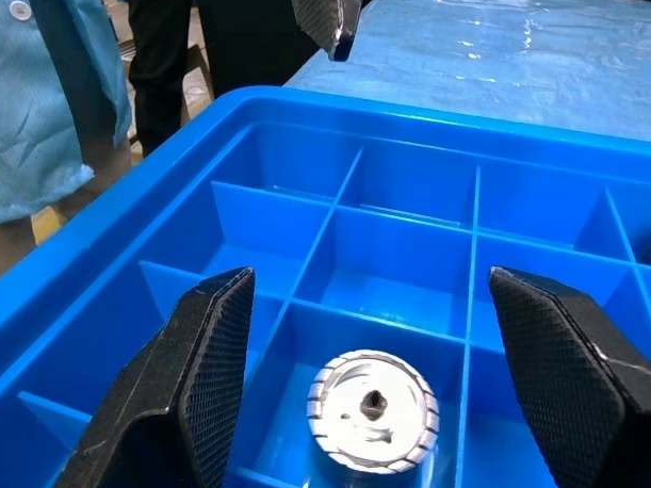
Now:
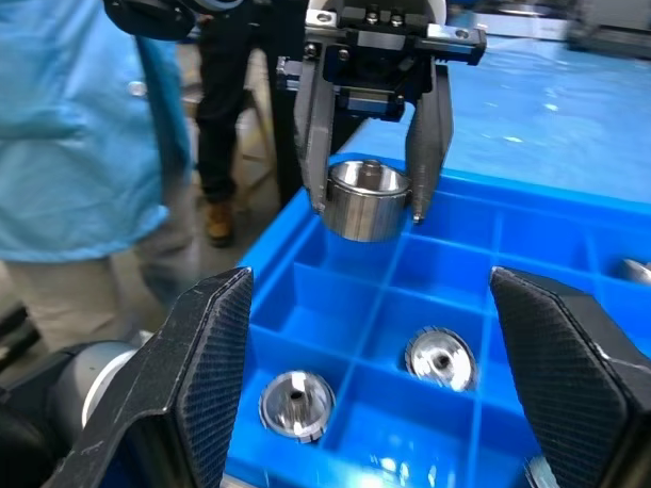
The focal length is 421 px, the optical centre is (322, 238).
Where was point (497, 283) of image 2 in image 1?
on the gripper
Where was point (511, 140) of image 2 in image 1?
[487, 80]
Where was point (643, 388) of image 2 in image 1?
on the gripper
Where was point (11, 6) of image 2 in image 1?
out of view
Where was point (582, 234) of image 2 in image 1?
[597, 195]
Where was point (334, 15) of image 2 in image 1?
out of view
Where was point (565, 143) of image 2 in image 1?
[549, 83]
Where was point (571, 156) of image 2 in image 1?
[559, 97]
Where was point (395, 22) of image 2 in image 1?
out of view
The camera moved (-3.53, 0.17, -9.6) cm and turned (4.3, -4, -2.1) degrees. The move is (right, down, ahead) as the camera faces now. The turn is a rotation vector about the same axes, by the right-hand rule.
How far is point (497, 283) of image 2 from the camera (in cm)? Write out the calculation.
In image 1: it moves with the camera, so can't triangulate
Estimated depth ≈ 10.0 cm
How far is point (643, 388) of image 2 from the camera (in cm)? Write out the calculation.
In image 1: it moves with the camera, so can't triangulate
Estimated depth ≈ 5.9 cm
